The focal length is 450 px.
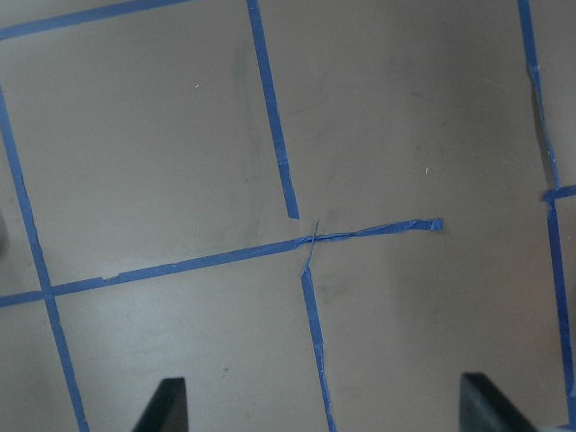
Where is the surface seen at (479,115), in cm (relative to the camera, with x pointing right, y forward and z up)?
(17.4, 40.8, 9.1)

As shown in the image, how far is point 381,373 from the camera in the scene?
1.413 ft

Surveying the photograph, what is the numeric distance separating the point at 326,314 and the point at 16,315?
0.295m

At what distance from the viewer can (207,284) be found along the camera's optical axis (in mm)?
422

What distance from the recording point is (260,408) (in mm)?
433

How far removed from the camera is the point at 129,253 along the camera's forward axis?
0.419 metres

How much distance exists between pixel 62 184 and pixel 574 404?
534 mm

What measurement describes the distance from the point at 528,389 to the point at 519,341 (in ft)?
0.166

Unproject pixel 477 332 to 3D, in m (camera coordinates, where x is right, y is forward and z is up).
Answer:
(0.182, 0.427, -0.112)

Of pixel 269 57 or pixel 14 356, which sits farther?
pixel 14 356

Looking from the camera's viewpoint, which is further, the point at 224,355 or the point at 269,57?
the point at 224,355

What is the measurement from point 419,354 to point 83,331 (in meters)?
0.323

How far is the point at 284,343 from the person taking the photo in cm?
42.7

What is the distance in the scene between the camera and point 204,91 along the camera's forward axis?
1.328 ft

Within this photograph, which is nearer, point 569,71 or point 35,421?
point 569,71

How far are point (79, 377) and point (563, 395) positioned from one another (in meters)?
0.472

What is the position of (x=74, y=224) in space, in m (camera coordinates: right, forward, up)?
(-0.198, 0.416, -0.008)

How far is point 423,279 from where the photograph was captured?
422 millimetres

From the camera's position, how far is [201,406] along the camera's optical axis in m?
0.433

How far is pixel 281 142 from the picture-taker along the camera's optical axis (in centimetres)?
41.0

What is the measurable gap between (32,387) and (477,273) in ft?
1.450
